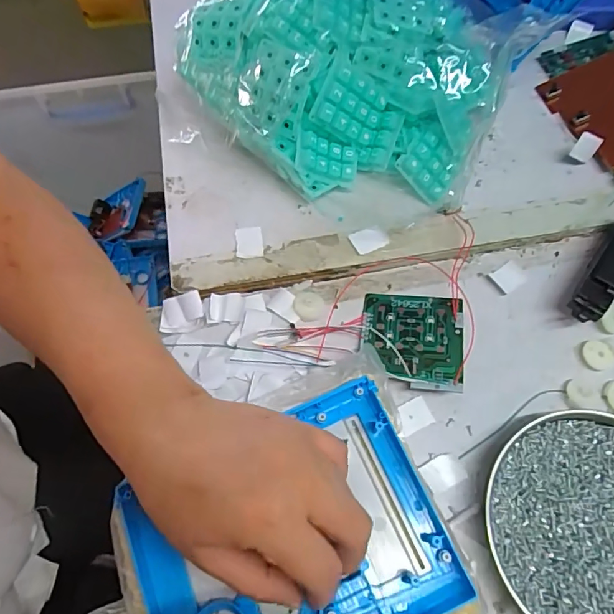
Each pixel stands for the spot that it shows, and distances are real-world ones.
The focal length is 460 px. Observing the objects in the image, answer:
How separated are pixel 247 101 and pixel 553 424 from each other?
0.318m

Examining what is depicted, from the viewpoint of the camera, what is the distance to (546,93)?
431 mm

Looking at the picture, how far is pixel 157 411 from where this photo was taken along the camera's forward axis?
0.241m

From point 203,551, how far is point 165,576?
0.200ft

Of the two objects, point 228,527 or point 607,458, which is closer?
point 228,527

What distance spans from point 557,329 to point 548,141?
17.5 cm

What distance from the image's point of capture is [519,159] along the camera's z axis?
403mm

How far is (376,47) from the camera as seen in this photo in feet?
1.194

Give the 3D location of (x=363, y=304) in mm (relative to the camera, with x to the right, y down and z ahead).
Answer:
(44, -2, 361)

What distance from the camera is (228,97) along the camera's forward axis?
1.184ft

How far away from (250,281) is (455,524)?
0.219 m

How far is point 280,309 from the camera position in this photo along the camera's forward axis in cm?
35.6

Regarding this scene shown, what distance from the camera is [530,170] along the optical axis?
1.307 feet

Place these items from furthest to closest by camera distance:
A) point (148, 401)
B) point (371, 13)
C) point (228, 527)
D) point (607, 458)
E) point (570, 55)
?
1. point (570, 55)
2. point (371, 13)
3. point (607, 458)
4. point (148, 401)
5. point (228, 527)

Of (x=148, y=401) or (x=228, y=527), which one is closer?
(x=228, y=527)

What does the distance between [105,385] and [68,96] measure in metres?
0.844

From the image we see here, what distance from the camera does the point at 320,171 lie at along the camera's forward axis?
1.206ft

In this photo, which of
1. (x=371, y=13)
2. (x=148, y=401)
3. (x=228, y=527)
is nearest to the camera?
(x=228, y=527)

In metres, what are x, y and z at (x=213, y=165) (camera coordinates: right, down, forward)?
(-0.080, -0.120, 0.397)

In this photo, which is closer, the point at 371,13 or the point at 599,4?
the point at 371,13

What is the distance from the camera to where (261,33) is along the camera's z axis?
1.142 feet

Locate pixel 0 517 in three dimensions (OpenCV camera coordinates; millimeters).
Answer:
(-162, 111, 245)

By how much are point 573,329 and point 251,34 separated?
0.330 meters
